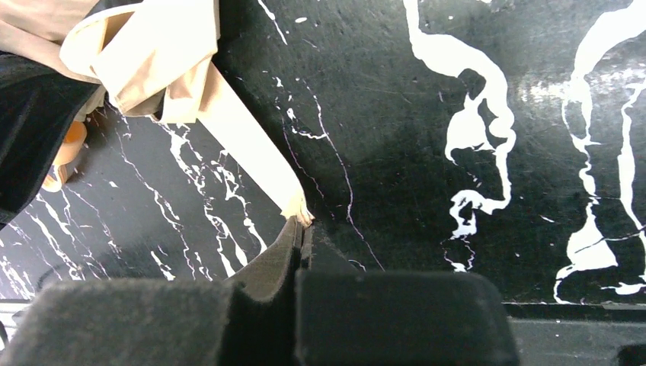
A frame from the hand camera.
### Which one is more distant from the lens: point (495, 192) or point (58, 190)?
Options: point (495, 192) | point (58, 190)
point (58, 190)

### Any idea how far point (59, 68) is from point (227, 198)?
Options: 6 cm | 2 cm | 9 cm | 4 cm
9 cm

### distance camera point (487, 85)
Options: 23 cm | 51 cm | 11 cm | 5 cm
11 cm

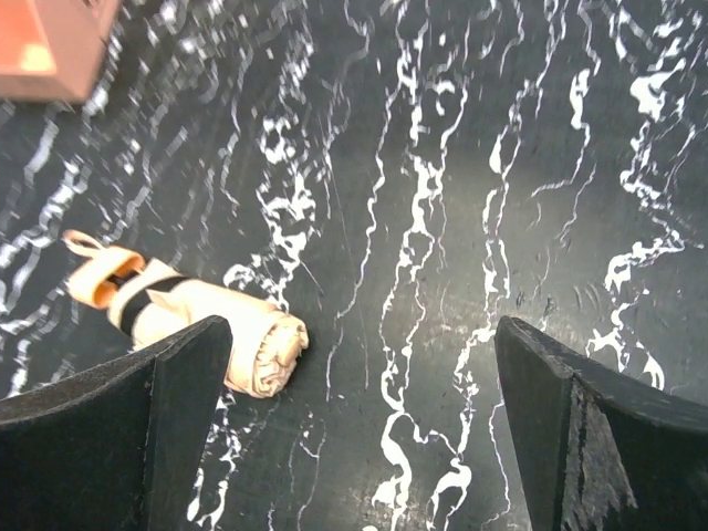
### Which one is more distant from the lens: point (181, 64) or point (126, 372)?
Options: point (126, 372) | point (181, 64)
point (181, 64)

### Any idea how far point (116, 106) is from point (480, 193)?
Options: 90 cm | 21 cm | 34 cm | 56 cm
34 cm

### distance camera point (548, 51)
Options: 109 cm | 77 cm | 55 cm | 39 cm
39 cm

